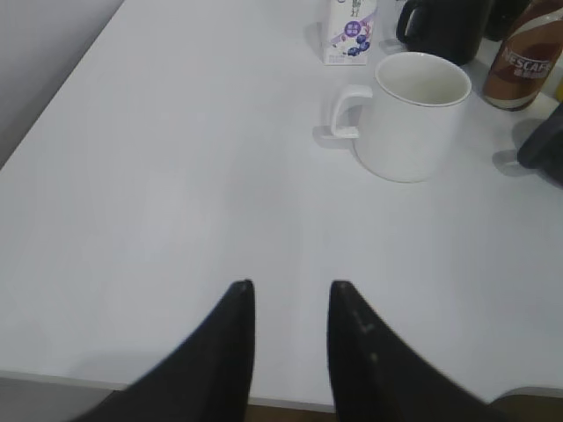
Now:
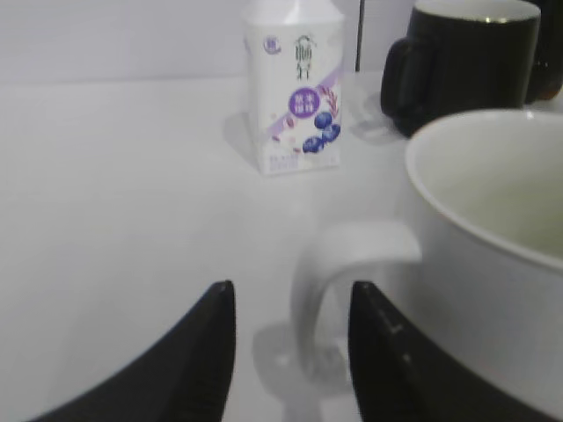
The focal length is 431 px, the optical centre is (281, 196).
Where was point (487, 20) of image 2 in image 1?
out of view
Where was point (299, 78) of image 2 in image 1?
[352, 16]
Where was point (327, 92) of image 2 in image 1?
[365, 25]
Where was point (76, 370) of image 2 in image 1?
[247, 128]
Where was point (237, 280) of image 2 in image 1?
[307, 109]
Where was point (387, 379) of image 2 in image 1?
on the gripper
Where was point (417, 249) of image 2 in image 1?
[372, 95]
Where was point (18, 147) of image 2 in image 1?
[193, 28]
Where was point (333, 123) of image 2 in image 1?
[366, 41]
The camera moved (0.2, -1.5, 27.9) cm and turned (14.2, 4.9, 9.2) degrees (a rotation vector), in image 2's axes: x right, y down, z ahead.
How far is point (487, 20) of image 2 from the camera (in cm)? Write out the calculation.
Same point in image 1: out of view, so can't triangulate
Depth: about 26.1 cm
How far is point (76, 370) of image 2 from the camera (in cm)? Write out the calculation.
Same point in image 1: (247, 128)
Lens distortion: small
Without the rotation = (247, 128) rotated by (-14.2, -4.9, -9.2) degrees = (208, 244)
Parallax in x = 208 - 76 = 132 px
Pixels from centre = 208 - 281 = -73 px
Depth = (focal length * move right - pixels from centre * move ahead) / parallax = (431 * 0.2 - (-73) * 27.9) / 132 = (86.2 - (-2036.7)) / 132 = 2122.9 / 132 = 16.1 cm
